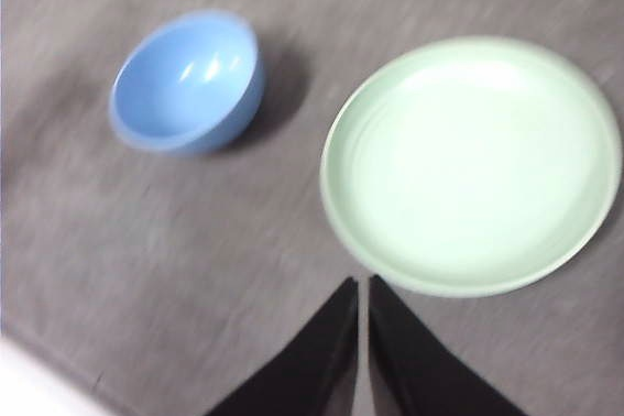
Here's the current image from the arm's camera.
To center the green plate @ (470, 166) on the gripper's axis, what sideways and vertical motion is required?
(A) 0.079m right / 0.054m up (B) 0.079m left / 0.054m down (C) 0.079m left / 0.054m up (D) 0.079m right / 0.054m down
D
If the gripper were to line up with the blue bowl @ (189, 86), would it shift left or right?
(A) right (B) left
B
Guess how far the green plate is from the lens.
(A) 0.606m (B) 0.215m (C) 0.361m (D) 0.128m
C
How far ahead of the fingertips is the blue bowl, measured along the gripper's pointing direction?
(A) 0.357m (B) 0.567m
A
